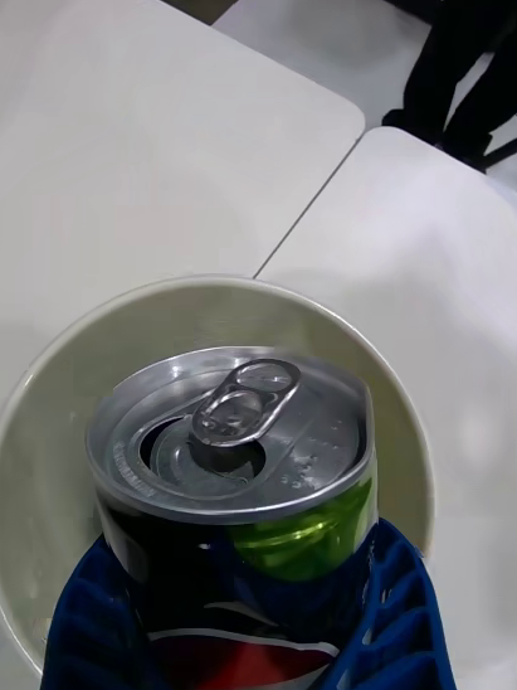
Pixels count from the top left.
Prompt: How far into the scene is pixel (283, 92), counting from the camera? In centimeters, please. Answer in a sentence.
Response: In camera coordinates, pixel (283, 92) has a depth of 62.7 centimeters.

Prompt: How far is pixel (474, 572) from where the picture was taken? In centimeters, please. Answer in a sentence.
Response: Pixel (474, 572) is at a depth of 42.9 centimeters.

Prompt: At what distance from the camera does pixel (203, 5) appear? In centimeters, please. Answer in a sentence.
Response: In this image, the depth of pixel (203, 5) is roughly 170.6 centimeters.

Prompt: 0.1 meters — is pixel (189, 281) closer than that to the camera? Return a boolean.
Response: false

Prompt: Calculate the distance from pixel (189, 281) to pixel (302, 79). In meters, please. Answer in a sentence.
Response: Measured in 3D, the distance from pixel (189, 281) to pixel (302, 79) is 0.498 meters.

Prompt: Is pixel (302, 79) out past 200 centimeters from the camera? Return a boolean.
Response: false

